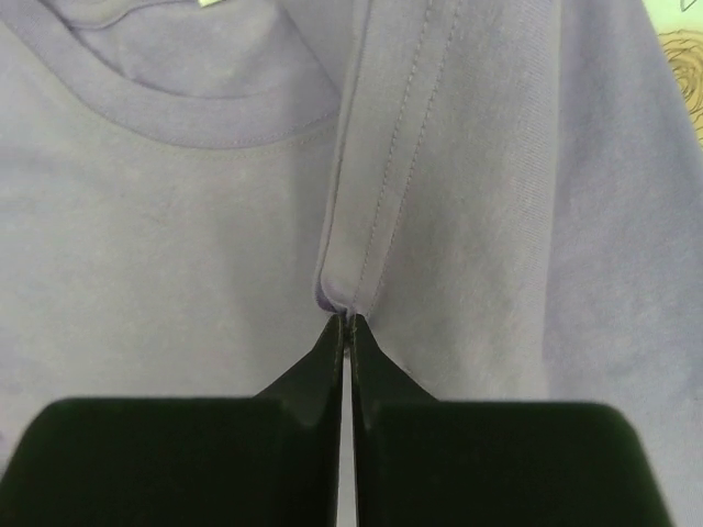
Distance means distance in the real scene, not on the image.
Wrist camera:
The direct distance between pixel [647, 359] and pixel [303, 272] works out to five inches.
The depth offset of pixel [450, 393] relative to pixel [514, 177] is one inch.
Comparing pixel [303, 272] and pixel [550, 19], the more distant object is pixel [303, 272].
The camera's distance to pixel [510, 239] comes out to six inches.
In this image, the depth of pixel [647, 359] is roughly six inches.
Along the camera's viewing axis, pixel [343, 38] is six inches out.
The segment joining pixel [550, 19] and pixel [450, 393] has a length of five inches.
